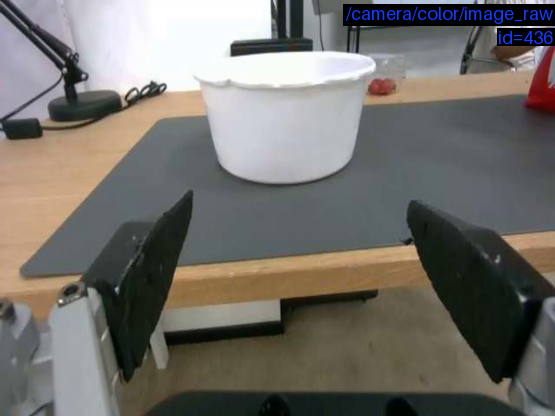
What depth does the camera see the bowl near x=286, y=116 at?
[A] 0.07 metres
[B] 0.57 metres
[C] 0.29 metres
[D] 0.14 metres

[C] 0.29 metres

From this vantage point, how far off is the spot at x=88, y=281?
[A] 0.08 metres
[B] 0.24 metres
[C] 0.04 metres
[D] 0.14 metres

[A] 0.08 metres

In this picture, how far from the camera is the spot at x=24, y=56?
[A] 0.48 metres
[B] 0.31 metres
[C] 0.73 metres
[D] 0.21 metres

[C] 0.73 metres

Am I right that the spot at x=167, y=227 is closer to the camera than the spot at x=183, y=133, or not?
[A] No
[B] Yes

[B] Yes

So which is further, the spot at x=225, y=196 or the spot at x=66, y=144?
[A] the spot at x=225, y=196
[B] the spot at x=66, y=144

[B] the spot at x=66, y=144

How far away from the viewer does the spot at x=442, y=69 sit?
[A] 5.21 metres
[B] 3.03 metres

[B] 3.03 metres

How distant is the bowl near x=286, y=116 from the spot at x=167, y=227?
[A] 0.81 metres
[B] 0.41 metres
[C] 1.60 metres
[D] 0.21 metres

[D] 0.21 metres

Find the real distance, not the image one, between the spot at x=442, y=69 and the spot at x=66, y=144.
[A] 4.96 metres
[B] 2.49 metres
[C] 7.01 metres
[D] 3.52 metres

[D] 3.52 metres

